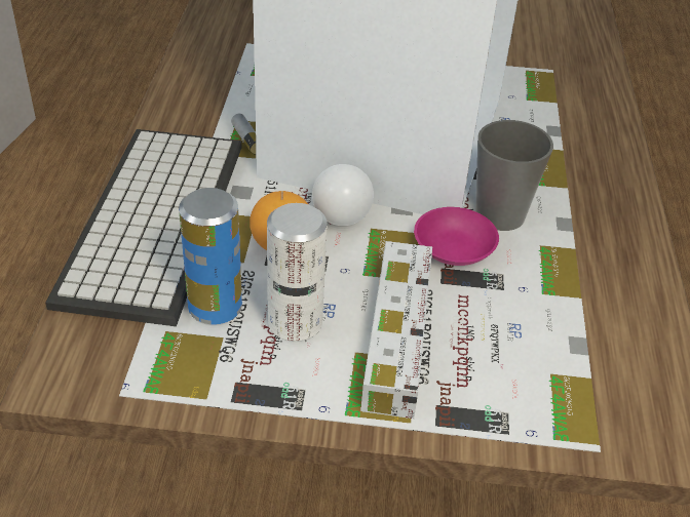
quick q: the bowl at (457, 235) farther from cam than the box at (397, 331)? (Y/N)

Y.

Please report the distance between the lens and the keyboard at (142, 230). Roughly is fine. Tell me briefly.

Around 0.97 m.

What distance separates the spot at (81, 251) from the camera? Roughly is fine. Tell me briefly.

Around 0.94 m.

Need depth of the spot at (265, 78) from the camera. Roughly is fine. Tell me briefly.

Close to 0.98 m.

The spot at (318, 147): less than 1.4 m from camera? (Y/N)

Y.

